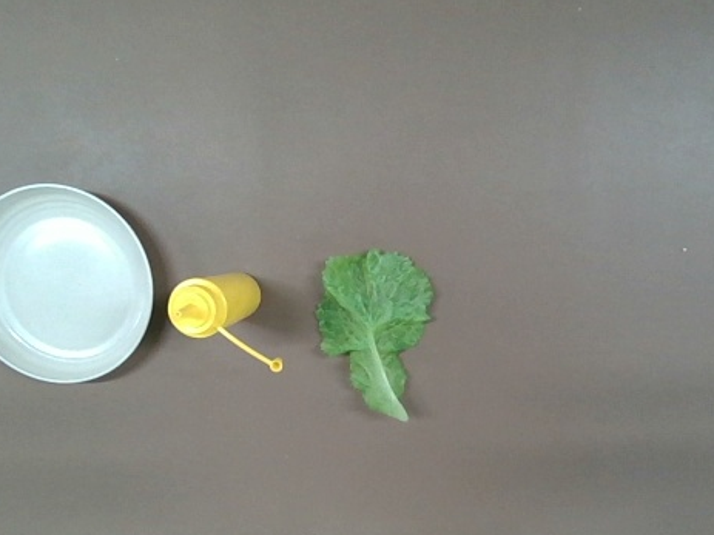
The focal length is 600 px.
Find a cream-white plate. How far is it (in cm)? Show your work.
Location: (56, 279)
Edge pixels: (55, 185), (55, 381)
Size in the image = 381 − 185 = 196 px
True size ≈ 19.8 cm
Depth = focal length × true size / size in the image = 600 × 19.8 / 196 = 60.6 cm
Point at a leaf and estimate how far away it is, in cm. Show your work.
Location: (373, 318)
Edge pixels: (360, 390), (383, 251)
Size in the image = √((383 − 360)² + (390 − 251)²) = 141 px
True size ≈ 14.0 cm
Depth = focal length × true size / size in the image = 600 × 14.0 / 141 = 59.6 cm
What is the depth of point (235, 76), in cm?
57.4
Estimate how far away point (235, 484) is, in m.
0.652
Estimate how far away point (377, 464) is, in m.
0.641
